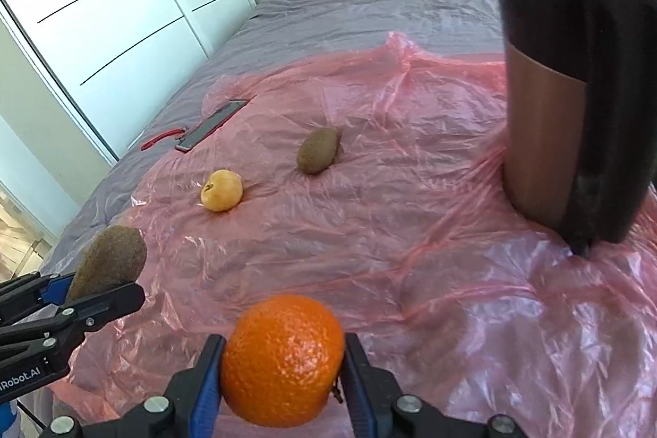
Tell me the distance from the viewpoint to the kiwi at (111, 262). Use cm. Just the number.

16.9

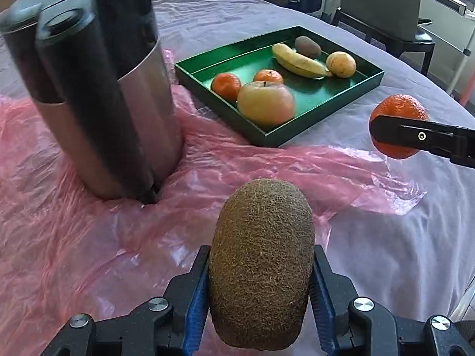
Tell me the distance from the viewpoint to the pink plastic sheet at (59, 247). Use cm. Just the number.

22.7

